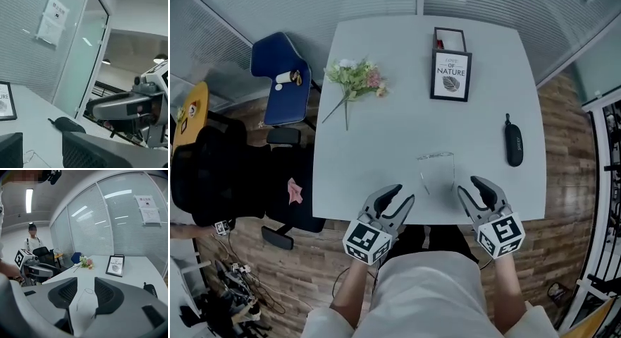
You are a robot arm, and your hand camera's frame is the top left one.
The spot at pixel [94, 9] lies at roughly 187 centimeters from the camera.
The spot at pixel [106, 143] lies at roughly 8 centimeters from the camera.
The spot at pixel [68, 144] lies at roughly 9 centimeters from the camera.
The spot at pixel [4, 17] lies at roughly 69 centimeters from the camera.
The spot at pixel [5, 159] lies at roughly 6 centimeters from the camera.
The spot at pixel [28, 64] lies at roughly 103 centimeters from the camera.
